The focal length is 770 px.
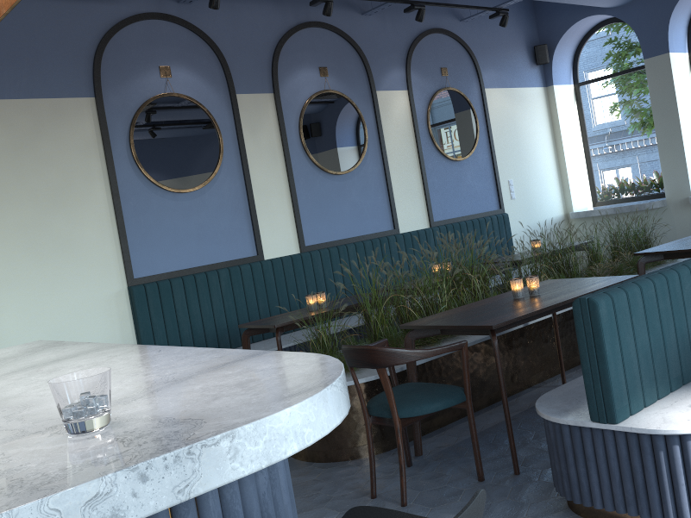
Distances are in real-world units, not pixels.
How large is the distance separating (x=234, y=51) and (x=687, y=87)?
17.7 feet

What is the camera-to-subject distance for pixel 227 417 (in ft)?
4.42

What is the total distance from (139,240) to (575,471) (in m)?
4.21

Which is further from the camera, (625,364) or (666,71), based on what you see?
(666,71)

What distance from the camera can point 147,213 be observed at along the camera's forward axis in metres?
6.34

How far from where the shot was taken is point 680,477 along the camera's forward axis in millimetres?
2805

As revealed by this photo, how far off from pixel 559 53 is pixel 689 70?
5.48 feet

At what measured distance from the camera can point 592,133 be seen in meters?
10.1

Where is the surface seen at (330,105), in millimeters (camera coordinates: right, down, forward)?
(-146, -1535, 7607)

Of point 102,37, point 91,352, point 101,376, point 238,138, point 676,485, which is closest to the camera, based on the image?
point 101,376

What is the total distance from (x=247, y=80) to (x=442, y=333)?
370 centimetres

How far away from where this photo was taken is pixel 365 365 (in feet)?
12.1

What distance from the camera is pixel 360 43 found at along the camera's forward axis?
26.0 feet

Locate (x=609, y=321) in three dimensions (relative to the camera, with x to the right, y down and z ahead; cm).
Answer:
(102, 24, 293)

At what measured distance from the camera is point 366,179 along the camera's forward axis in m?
7.85

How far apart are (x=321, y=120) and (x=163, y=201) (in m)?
1.90

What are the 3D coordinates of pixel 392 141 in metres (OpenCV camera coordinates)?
(0.50, -1.25, 8.12)

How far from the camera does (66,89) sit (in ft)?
19.6

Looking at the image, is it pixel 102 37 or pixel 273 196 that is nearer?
pixel 102 37

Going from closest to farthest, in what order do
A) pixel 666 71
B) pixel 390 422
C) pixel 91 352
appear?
1. pixel 91 352
2. pixel 390 422
3. pixel 666 71

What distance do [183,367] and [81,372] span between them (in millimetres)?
498

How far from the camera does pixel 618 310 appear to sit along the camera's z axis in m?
2.98

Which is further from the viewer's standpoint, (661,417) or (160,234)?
(160,234)
